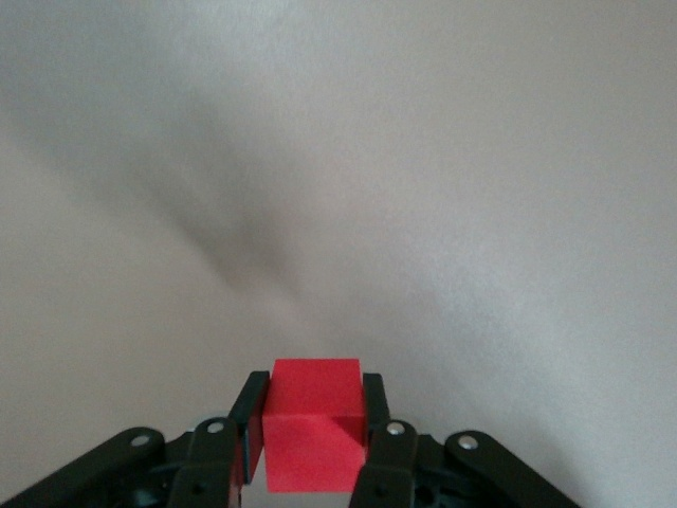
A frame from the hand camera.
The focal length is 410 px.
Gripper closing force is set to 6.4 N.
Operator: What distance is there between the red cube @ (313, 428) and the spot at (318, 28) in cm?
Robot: About 19.9 cm.
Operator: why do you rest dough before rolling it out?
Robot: Resting lets the gluten relax so the dough rolls out without springing back.
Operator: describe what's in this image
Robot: A black two-finger gripper at the bottom of the frame holds a red block in front of a plain, blurry grey surface with a soft shadow on it.
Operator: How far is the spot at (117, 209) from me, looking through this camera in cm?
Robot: About 24.4 cm.
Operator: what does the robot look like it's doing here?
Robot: It looks like it's picking up or carrying an object held in its gripper.
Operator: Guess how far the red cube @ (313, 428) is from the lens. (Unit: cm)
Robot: About 13.5 cm.
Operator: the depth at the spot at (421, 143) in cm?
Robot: About 23.6 cm.
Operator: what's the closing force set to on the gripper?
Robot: The closing force is set to 6.4 N.
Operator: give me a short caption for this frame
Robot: Red block held in a black gripper
